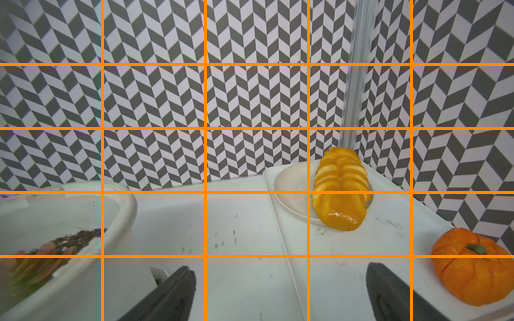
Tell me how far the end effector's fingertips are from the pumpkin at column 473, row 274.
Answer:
25.1 cm
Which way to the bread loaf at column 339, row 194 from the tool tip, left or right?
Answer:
right
